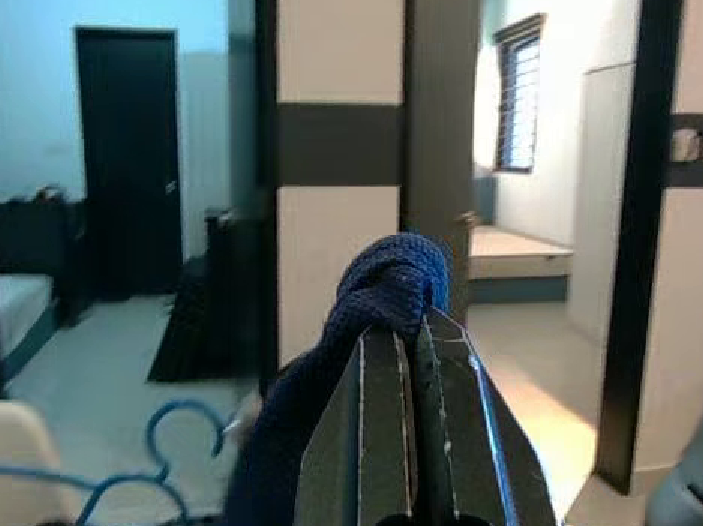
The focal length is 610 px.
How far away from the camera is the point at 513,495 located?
65mm

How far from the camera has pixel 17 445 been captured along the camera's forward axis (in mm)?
798

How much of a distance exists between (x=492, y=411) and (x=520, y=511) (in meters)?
0.01

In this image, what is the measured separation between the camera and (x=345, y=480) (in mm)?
66

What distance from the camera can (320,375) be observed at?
0.10 m

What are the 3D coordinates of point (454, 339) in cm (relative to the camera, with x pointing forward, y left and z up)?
(8.6, -1.5, -1.1)

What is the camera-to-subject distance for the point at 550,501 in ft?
0.21

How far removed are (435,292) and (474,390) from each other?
2.8cm

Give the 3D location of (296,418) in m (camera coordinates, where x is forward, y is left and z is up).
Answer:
(0.104, 0.009, -0.027)

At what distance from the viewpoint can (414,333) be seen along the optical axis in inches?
3.56

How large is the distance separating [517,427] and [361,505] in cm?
2.2

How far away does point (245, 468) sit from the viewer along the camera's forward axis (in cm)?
11.1

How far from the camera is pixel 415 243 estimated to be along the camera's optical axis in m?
0.12

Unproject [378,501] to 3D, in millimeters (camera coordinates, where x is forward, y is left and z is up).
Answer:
(63, -3, -25)

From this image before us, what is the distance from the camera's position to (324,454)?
0.235 feet

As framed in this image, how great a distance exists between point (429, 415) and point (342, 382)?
13 millimetres
